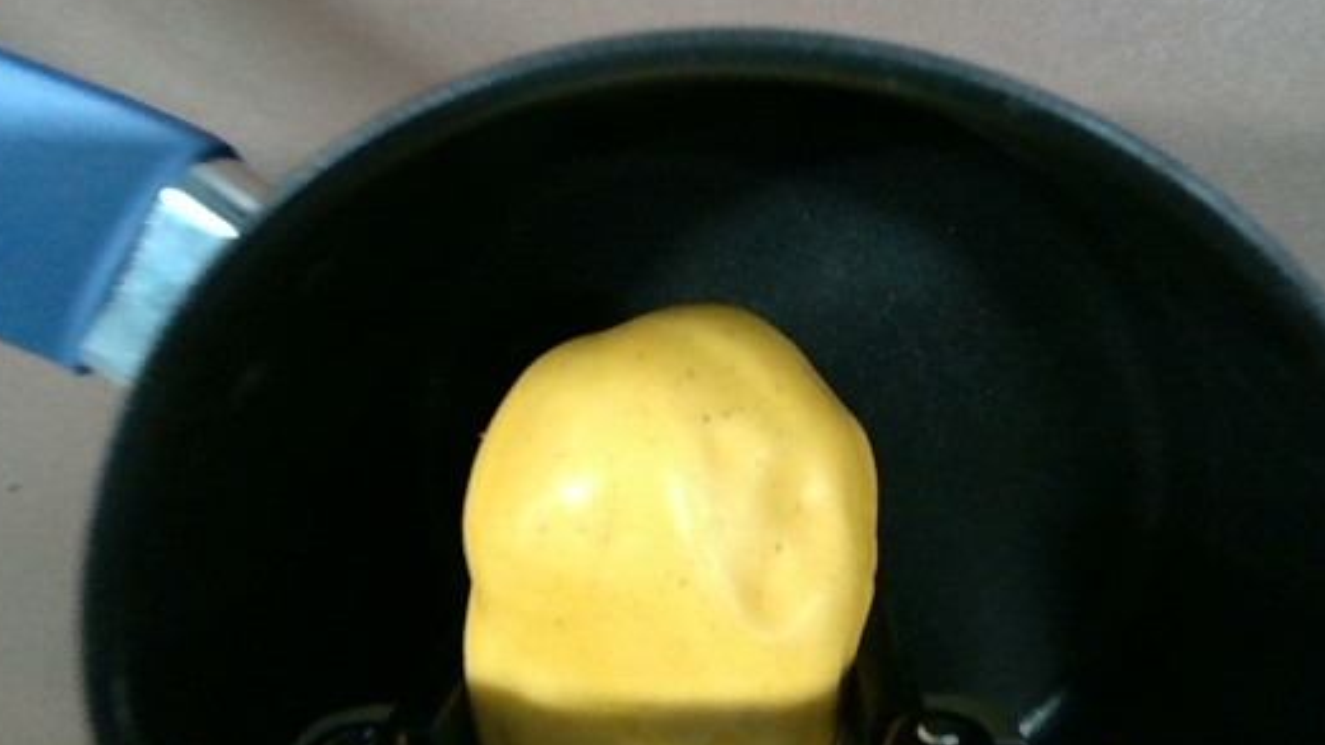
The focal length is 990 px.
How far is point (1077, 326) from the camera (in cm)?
18.2
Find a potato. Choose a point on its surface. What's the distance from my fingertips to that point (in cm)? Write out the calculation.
Where the fingertips would meet: pixel (676, 647), depth ≈ 16.4 cm
Potato: pixel (670, 629), depth ≈ 12.0 cm
Ahead = object depth - fingertip depth = 12.0 - 16.4 = -4.4 cm
Right of the fingertips ≈ 0.2 cm
Down from the fingertips ≈ -1.8 cm
Total distance = √(ahead² + right² + down²) = √((-4.4)² + 0.2² + (-1.8)²) = 4.8 cm
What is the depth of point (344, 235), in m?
0.129
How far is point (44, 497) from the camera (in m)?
0.224
